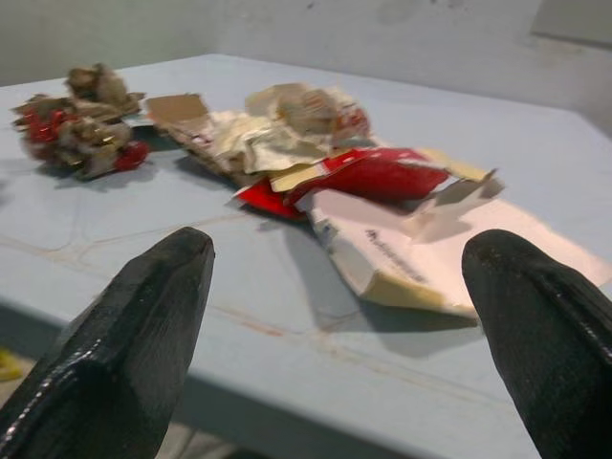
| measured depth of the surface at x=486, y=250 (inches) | 4 |
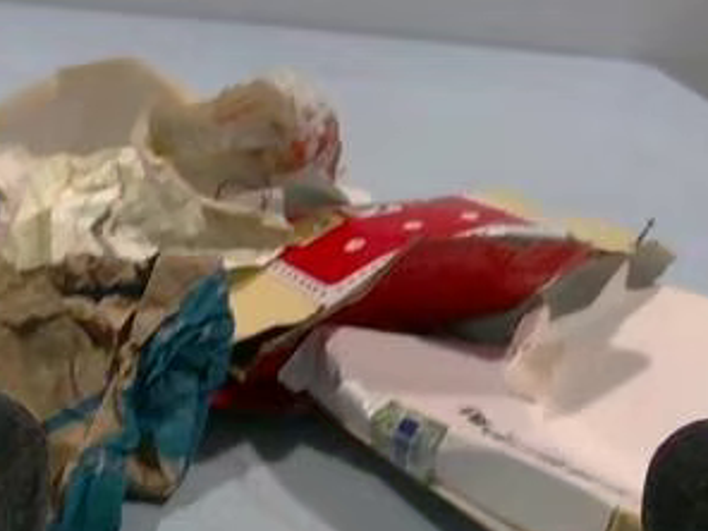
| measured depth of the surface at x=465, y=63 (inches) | 33 |
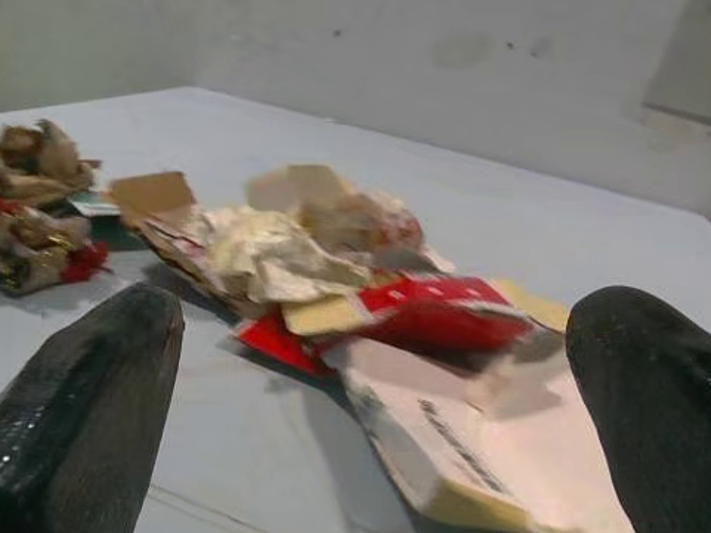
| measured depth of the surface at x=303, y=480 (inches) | 9 |
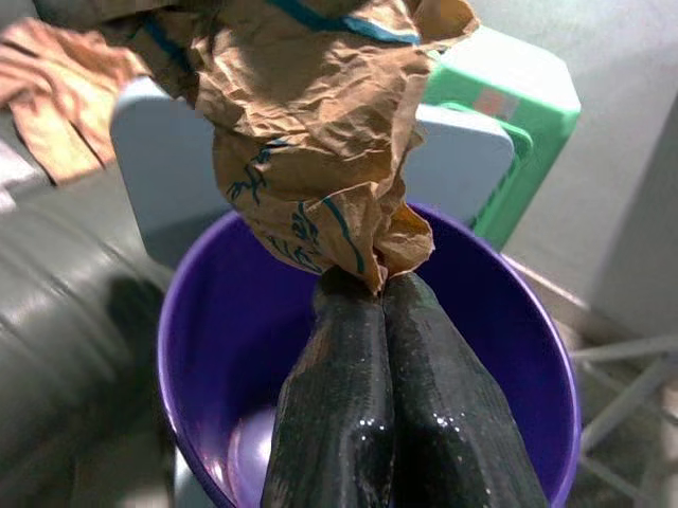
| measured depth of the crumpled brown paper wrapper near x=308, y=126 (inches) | 4 |
